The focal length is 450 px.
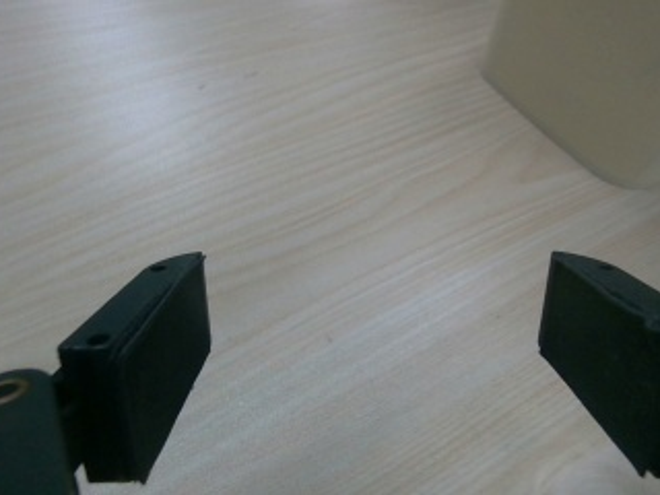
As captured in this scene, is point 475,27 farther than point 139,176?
Yes

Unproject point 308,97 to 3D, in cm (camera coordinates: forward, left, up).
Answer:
(27.8, 1.3, 9.3)

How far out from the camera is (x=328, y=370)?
7.05 inches

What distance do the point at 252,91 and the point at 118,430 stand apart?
0.812 ft

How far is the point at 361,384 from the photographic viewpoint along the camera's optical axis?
17.6 cm

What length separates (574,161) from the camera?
0.26 meters

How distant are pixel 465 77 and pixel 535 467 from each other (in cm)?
24.2

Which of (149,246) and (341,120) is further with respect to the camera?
(341,120)

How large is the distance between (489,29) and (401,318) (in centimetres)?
26.4

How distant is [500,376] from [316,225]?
10.7 centimetres

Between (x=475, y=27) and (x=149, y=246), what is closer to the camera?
(x=149, y=246)

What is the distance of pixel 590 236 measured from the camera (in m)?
0.23

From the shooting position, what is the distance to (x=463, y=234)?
0.22 meters

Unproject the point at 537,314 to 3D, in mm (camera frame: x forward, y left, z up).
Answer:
(198, -93, -30)

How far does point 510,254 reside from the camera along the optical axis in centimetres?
21.6

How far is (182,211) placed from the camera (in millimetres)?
222

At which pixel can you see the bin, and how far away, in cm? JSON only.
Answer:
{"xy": [628, 83], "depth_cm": 21.5}

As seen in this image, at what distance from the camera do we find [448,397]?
0.17 m
